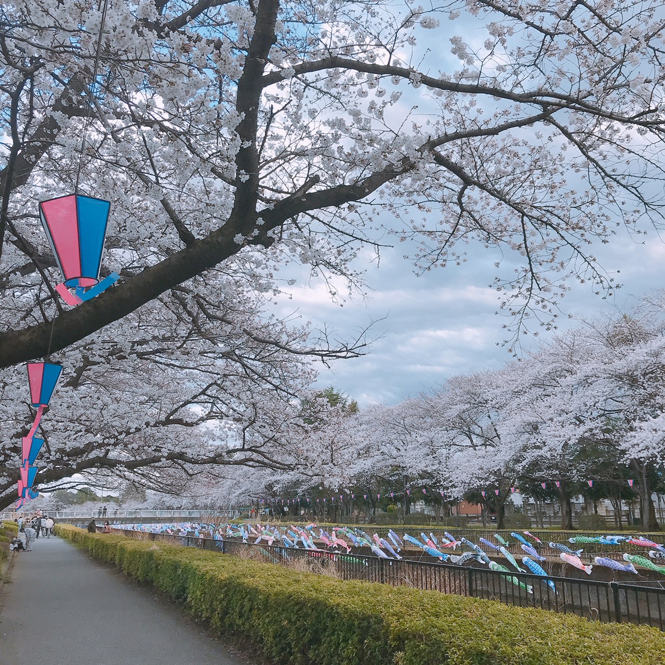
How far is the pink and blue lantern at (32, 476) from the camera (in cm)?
898.4
